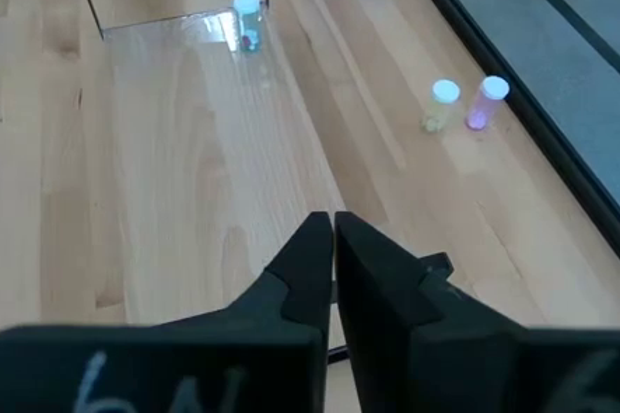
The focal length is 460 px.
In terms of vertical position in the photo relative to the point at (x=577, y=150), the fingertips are further down.
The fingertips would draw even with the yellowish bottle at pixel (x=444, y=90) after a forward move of 36.3cm.
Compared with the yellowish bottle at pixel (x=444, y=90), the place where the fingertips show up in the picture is lower.
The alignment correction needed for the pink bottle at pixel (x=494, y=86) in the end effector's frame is 20.7cm right and 4.0cm down.
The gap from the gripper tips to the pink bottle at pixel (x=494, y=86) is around 42.5cm.
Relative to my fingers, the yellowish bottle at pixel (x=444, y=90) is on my right.
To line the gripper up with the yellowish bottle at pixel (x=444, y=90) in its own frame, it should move 15.3cm right and 4.4cm down.
